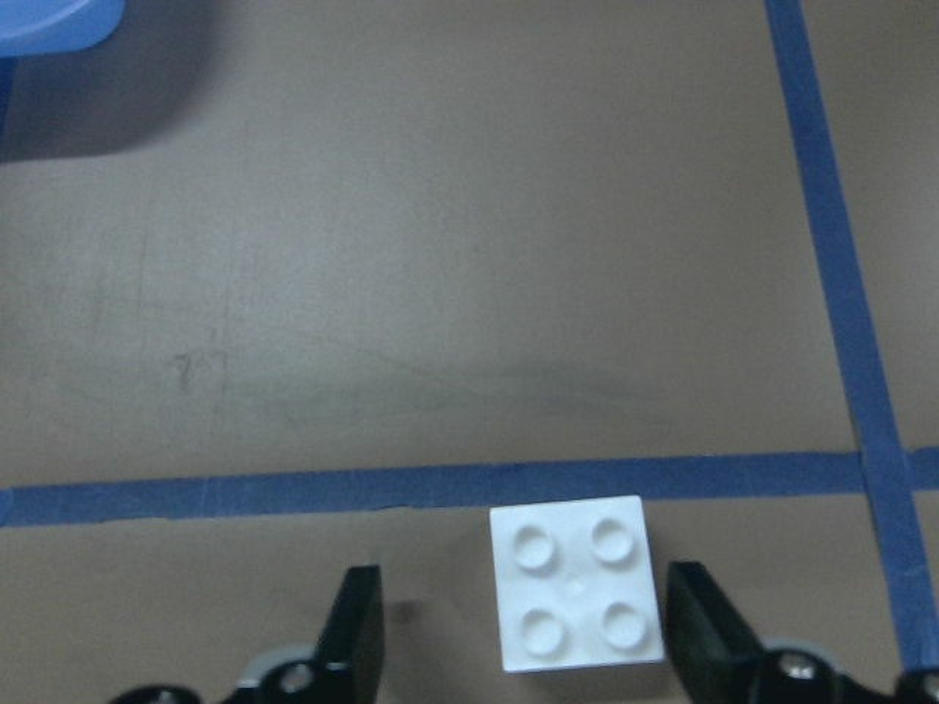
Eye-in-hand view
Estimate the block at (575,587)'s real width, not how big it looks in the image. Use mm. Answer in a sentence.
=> The real width of the block at (575,587) is roughly 32mm.
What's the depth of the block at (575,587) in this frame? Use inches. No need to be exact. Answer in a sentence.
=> The z-distance from the camera to the block at (575,587) is 5in.
